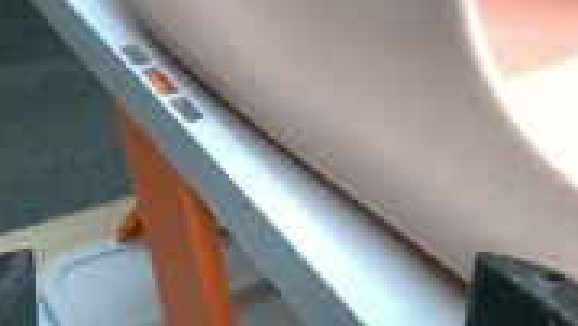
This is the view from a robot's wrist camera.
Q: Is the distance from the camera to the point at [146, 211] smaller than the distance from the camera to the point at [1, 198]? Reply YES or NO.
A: YES
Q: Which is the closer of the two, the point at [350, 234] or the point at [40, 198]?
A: the point at [350, 234]
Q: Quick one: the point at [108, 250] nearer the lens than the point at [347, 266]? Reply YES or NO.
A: NO
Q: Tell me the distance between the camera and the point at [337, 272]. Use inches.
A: 5 inches
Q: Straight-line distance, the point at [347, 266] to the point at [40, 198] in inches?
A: 52 inches
